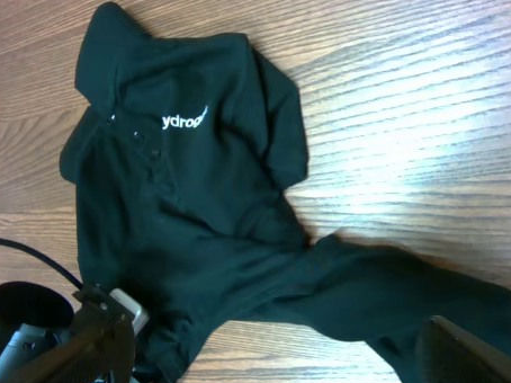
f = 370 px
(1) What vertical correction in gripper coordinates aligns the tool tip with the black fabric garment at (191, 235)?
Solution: 4.6 inches down
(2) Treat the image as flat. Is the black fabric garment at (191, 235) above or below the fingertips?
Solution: above
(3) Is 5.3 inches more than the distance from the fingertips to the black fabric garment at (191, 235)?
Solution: no
